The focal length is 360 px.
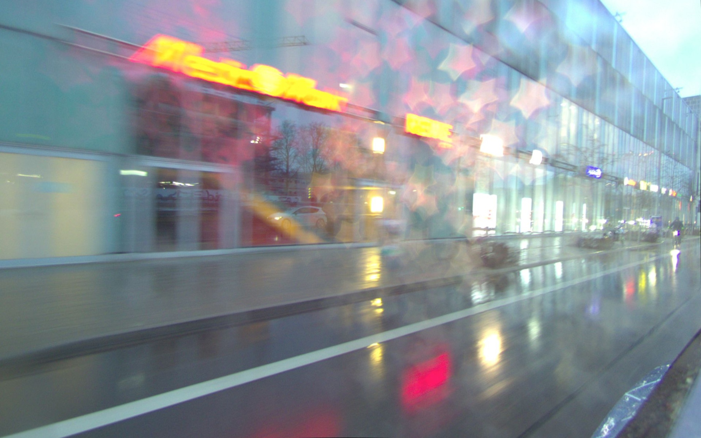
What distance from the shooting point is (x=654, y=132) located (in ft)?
128

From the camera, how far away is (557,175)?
1944 centimetres

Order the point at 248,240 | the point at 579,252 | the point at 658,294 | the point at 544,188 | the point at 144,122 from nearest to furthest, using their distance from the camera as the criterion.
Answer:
the point at 658,294 → the point at 144,122 → the point at 248,240 → the point at 579,252 → the point at 544,188

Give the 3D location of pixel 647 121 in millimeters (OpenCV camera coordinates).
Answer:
(30877, -9220, 37106)

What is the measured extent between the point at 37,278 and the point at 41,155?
245 cm

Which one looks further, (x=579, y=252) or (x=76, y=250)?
(x=579, y=252)

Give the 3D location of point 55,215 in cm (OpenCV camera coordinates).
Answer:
(-617, 2, 771)

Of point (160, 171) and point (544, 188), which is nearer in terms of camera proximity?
point (160, 171)

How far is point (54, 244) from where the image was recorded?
25.3ft

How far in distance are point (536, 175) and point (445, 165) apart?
9095 mm

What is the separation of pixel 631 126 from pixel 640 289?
112 feet

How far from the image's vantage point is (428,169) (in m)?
15.5

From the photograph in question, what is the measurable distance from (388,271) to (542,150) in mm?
17602

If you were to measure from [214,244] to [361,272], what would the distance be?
164 inches

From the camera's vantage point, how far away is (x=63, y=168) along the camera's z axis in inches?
306

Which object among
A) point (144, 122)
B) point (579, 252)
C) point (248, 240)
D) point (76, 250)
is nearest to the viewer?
point (76, 250)

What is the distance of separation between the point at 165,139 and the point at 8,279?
13.7 ft

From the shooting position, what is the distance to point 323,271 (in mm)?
8426

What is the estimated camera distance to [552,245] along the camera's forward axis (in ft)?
54.4

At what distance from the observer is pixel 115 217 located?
27.6ft

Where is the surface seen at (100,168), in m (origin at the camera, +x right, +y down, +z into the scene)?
(-5.53, -1.02, 8.18)

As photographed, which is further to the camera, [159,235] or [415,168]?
[415,168]

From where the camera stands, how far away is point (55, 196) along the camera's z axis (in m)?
7.71
